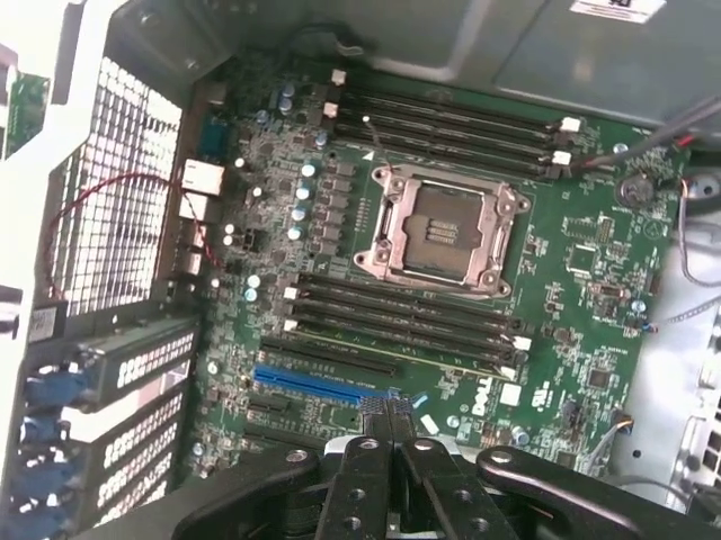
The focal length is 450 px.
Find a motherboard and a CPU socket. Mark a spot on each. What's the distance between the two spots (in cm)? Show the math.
Motherboard: at (414, 244), depth: about 28.8 cm
CPU socket: at (444, 225), depth: about 28.6 cm
Gap in the image plane: about 2.3 cm
Depth gap = 28.8 - 28.6 = 0.2 cm
Distance = sqrt(gap in the image plane^2 + depth gap^2) = sqrt(2.3^2 + 0.2^2) = 2.3 cm
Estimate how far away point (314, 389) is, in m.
0.29
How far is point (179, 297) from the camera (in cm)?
28.9
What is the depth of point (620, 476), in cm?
30.6
